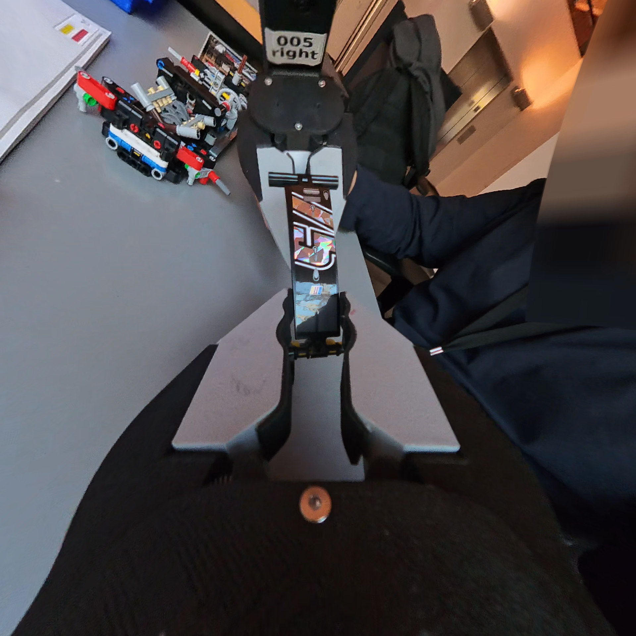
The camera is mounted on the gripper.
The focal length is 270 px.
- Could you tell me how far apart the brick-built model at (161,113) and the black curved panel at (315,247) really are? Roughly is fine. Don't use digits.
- nineteen centimetres
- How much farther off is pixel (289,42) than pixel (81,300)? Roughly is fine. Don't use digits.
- four centimetres
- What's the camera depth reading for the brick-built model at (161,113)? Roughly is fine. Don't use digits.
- twenty-one centimetres
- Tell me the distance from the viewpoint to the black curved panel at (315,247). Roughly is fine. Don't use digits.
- fourteen centimetres
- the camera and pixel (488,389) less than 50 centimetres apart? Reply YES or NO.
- YES
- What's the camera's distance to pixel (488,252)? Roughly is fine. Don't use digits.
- thirty-six centimetres
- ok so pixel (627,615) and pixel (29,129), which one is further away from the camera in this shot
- pixel (627,615)
